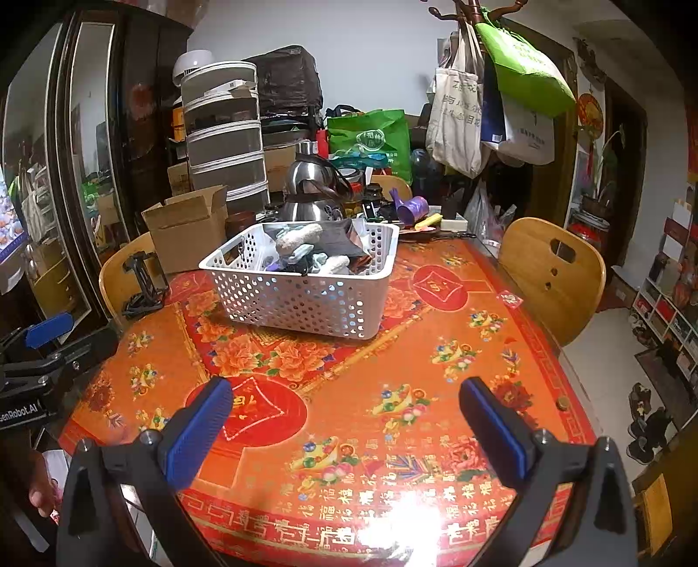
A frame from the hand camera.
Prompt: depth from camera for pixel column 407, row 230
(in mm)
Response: Approx. 715 mm

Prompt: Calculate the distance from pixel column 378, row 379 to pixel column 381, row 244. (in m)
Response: Approx. 0.261 m

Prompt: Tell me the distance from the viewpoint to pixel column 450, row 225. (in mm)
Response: Approx. 771 mm

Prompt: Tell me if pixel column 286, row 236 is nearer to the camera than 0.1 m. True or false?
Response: False

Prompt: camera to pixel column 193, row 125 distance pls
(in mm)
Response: Approx. 594 mm

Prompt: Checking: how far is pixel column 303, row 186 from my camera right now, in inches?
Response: Approx. 22.4 in

